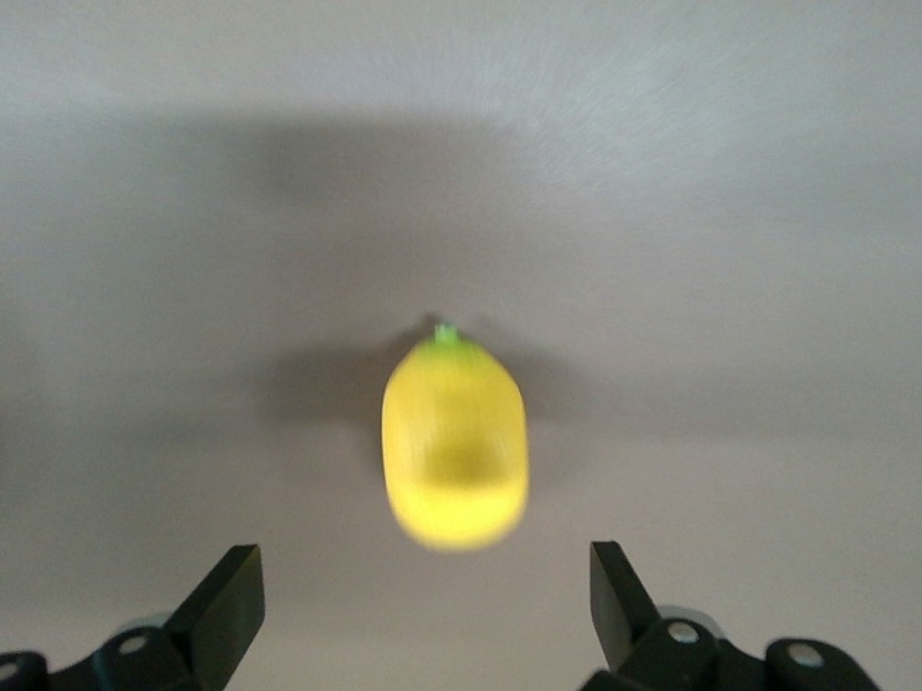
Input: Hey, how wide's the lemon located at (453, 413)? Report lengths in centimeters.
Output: 5.6 centimeters.
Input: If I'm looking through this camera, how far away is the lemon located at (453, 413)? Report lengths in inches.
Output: 7.9 inches.
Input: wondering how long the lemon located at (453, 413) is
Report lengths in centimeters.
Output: 9.2 centimeters.
